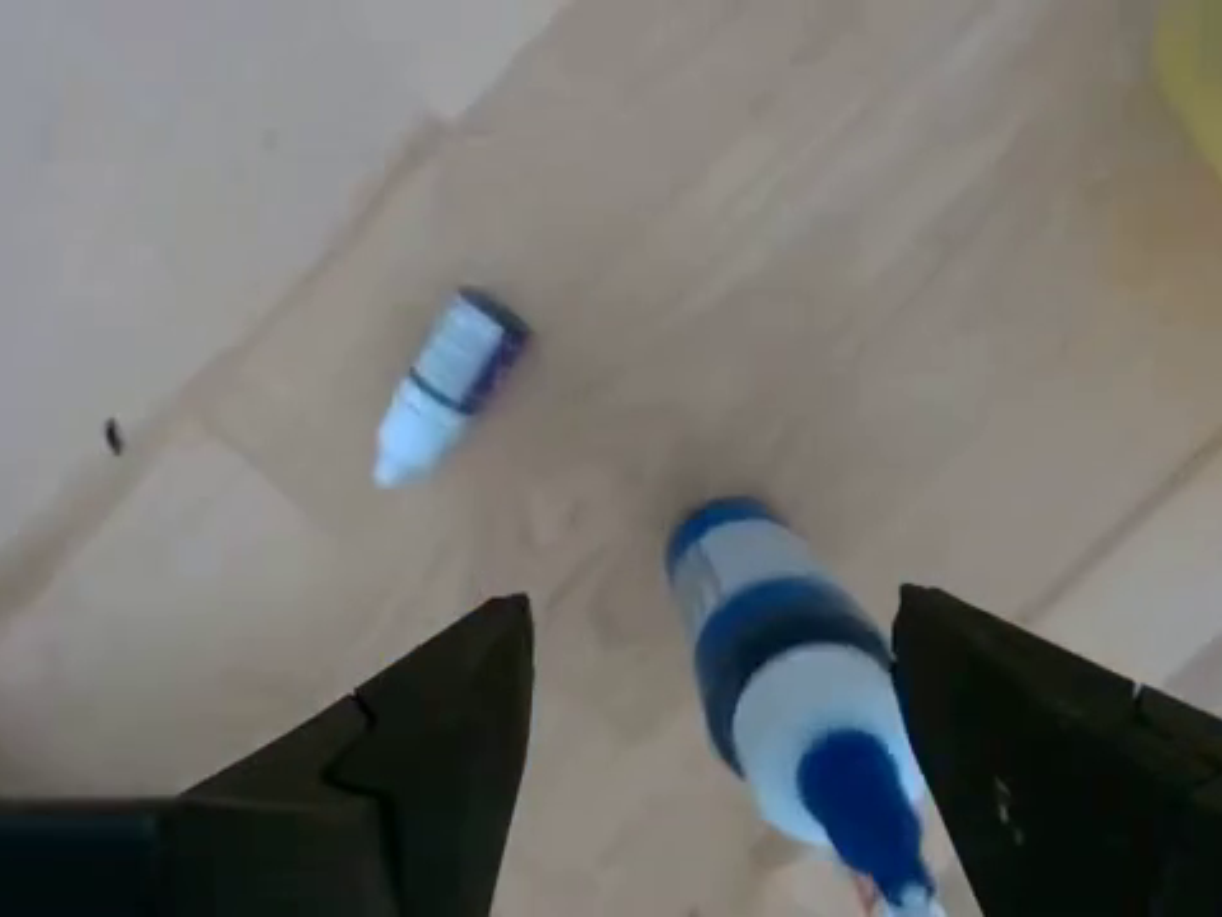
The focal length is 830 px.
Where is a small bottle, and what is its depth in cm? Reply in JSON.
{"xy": [479, 332], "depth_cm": 18.6}
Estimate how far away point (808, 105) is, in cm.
19.4
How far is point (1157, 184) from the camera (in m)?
0.202
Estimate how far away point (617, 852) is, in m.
0.242
